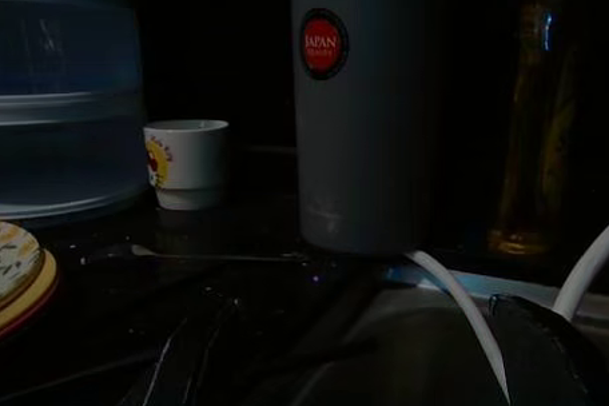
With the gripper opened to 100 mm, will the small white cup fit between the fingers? Yes
